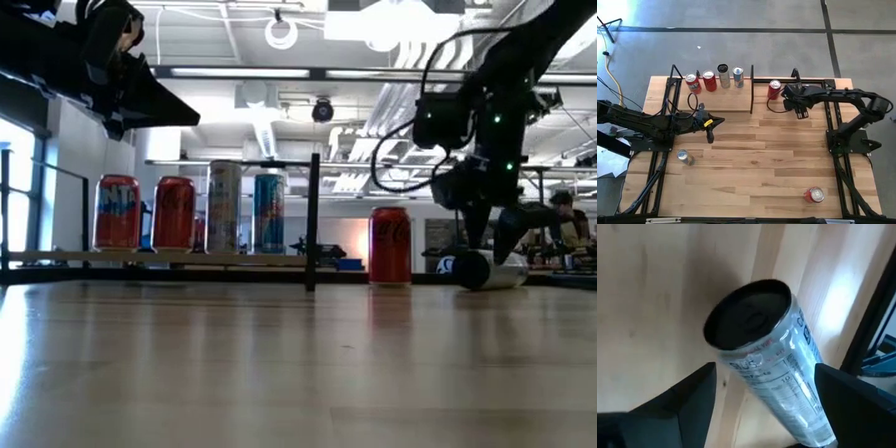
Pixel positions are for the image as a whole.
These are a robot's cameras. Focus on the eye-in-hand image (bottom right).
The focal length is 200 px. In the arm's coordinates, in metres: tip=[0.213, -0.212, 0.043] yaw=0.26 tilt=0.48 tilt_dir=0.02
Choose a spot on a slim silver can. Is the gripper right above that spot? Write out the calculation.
Slim silver can: at (773, 367)
Going straight down, the gripper lands at: (771, 371)
Error right in the picture ~ -0.003 m
Error up in the picture ~ 0.007 m
Picture right, in the arm's axes = (cos(yaw), sin(yaw)) = (cos(0.26), sin(0.26)) = (0.966, 0.257)
Picture up, in the arm's axes = (-sin(yaw), cos(yaw)) = (-0.257, 0.966)
Move = error right * picture right + error up * picture up = -0.003 * (0.966, 0.257) + 0.007 * (-0.257, 0.966) = (-0.005, 0.006) m
Goal = tip + move = (0.213, -0.212) + (-0.005, 0.006) = (0.208, -0.206) m
Distance to move = sqrt((-0.005)**2 + 0.006**2) = 0.008 m
Lined up (within 0.02 m)? 0.008 < 0.02, so yes
